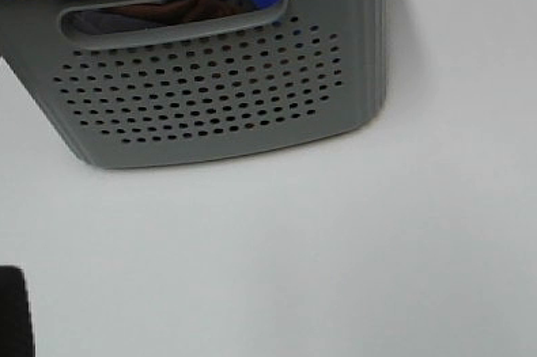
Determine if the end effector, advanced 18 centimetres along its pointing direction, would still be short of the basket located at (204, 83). Yes
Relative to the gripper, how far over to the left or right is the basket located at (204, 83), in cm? 4.9 centimetres to the left
